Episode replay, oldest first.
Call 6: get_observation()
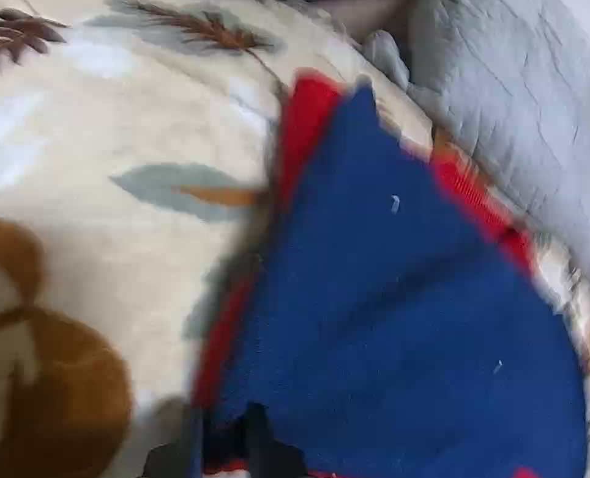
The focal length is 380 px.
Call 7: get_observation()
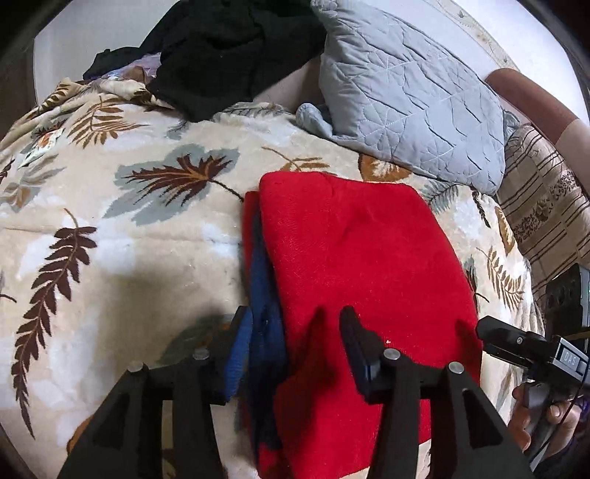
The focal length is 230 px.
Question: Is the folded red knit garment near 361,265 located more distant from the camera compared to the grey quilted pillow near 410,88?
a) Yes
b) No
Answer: b

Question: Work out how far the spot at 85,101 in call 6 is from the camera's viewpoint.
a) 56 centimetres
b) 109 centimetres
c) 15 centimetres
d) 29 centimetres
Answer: c

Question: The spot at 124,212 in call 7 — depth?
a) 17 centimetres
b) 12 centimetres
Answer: a

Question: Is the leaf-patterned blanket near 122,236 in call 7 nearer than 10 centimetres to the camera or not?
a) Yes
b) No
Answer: b

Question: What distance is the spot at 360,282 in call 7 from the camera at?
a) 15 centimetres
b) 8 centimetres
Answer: a

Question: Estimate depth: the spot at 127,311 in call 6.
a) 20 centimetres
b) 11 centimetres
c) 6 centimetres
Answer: b

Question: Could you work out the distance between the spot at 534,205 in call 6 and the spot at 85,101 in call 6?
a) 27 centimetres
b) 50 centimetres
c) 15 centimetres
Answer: b

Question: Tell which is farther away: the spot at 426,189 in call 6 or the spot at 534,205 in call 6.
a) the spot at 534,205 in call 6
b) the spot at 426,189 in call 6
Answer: a

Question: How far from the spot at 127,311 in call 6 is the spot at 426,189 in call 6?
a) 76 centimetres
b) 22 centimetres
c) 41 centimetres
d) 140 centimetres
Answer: b

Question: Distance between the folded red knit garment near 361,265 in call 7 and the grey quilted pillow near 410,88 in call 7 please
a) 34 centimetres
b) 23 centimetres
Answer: a

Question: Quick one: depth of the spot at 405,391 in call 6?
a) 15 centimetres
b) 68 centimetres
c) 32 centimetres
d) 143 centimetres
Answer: a

